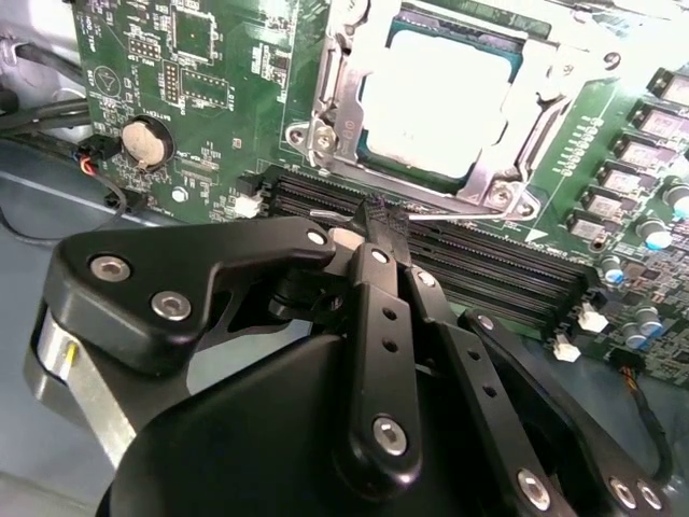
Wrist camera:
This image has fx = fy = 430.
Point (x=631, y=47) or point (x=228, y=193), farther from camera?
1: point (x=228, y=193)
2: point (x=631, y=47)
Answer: 1
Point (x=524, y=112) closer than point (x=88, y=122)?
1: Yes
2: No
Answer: 1
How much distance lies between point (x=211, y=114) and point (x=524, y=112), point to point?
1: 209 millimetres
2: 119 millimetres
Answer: 2
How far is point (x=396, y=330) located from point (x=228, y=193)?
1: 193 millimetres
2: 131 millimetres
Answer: 2
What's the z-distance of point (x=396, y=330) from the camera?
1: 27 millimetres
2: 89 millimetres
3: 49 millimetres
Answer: 2
